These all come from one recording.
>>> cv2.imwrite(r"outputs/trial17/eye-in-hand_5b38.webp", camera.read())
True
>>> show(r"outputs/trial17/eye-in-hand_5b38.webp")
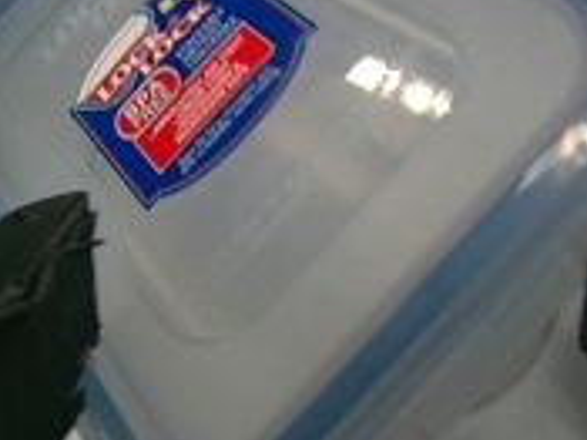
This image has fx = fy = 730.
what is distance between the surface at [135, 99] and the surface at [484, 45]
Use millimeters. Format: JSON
{"value_mm": 50}
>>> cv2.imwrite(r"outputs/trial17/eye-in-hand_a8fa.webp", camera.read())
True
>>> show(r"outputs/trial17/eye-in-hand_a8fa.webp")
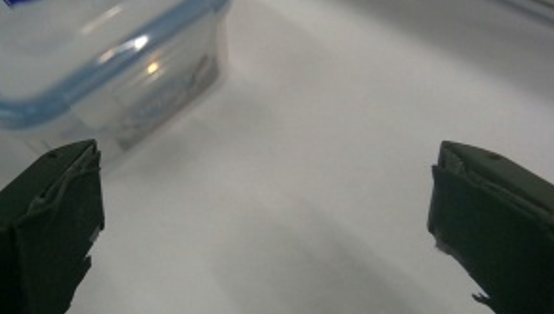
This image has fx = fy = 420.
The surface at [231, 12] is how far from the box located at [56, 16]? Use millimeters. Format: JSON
{"value_mm": 91}
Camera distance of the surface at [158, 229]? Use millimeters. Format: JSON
{"value_mm": 139}
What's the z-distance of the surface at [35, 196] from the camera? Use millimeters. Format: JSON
{"value_mm": 68}
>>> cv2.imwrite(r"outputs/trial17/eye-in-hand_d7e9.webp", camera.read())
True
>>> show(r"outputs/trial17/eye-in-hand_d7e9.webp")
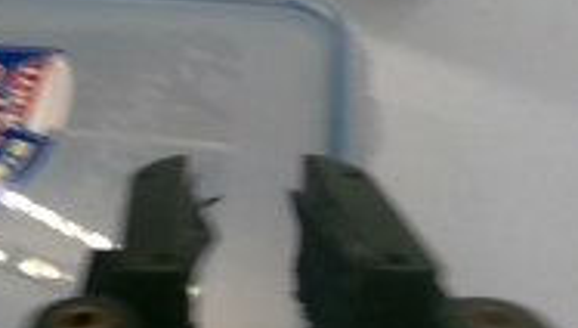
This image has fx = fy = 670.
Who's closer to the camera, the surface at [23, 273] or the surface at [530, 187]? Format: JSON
{"value": "surface at [23, 273]"}
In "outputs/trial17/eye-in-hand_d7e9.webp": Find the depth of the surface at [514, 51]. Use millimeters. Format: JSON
{"value_mm": 286}
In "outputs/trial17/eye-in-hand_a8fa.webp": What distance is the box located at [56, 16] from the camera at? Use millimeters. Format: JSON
{"value_mm": 119}
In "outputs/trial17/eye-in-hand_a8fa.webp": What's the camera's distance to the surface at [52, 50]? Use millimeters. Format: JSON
{"value_mm": 113}
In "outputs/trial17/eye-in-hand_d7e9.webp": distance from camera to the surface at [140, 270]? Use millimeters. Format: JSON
{"value_mm": 73}
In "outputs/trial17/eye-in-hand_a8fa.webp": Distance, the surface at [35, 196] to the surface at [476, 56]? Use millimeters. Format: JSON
{"value_mm": 175}
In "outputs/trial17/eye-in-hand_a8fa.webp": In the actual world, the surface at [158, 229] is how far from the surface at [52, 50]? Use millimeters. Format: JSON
{"value_mm": 67}
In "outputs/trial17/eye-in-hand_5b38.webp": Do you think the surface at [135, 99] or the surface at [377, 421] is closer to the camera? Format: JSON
{"value": "surface at [377, 421]"}
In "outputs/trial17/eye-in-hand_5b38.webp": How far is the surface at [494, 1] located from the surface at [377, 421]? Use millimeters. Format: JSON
{"value_mm": 47}
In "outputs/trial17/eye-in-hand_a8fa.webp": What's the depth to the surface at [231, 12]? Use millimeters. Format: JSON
{"value_mm": 194}
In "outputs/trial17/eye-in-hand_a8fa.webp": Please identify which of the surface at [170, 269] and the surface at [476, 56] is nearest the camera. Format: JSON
{"value": "surface at [170, 269]"}
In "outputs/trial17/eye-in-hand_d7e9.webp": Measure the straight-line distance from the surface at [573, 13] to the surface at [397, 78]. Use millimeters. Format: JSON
{"value_mm": 87}
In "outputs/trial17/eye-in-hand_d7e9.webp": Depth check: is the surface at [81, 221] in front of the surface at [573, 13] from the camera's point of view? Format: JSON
{"value": true}
